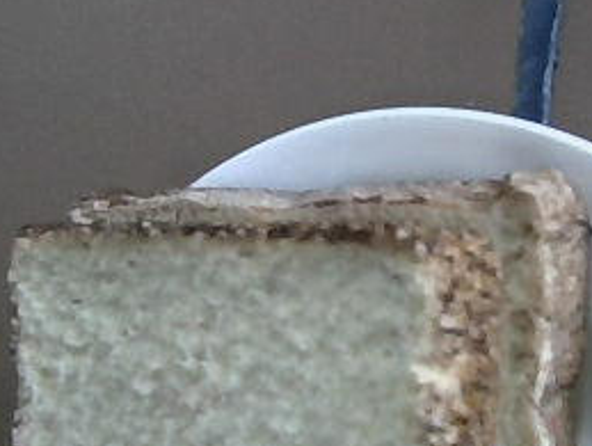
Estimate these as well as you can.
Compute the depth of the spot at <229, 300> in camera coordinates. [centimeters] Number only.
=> 14.8
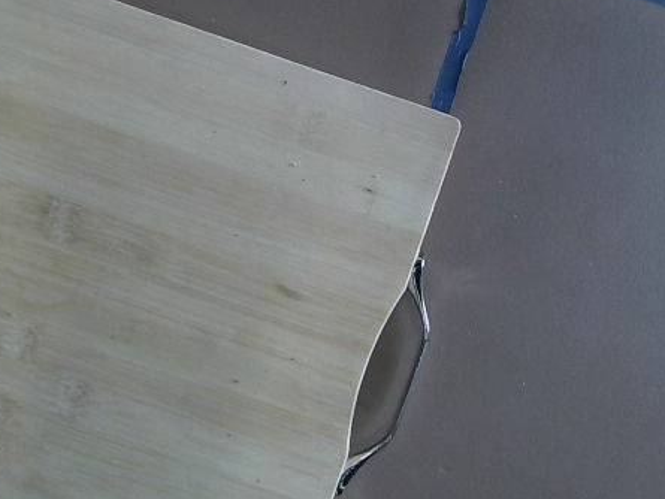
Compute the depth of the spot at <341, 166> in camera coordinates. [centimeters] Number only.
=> 31.5
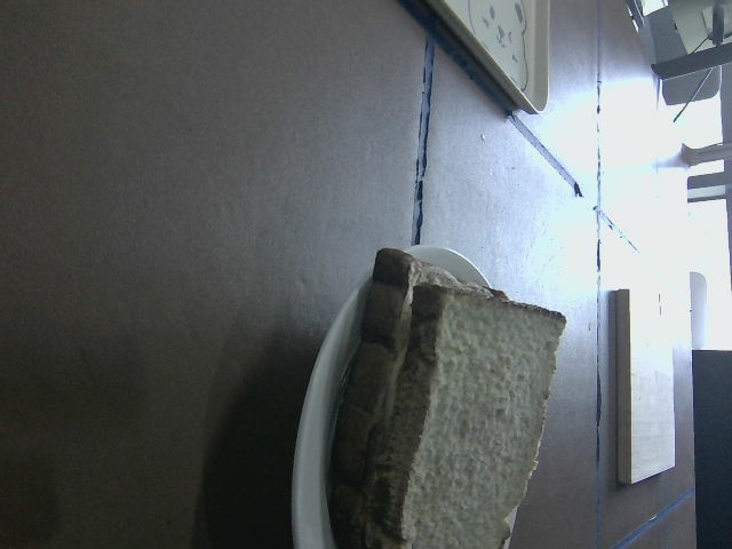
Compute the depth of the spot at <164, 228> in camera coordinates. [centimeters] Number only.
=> 18.3
